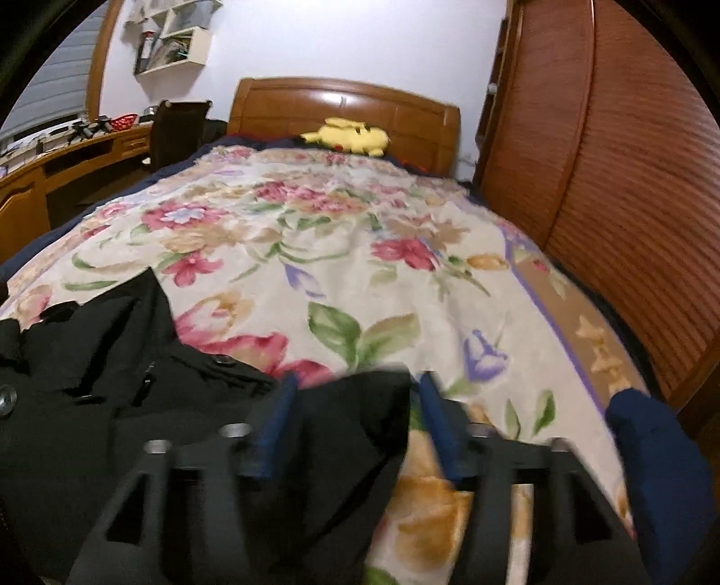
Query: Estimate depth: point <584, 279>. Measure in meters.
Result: ~0.558 m.
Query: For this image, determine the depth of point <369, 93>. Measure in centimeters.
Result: ~128.2 cm.
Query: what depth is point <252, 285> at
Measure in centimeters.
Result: ~39.5 cm.
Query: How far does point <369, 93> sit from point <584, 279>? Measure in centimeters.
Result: ~146.7 cm.
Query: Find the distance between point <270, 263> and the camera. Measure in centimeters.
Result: ~45.0 cm.
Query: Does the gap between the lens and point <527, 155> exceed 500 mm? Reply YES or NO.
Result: YES.
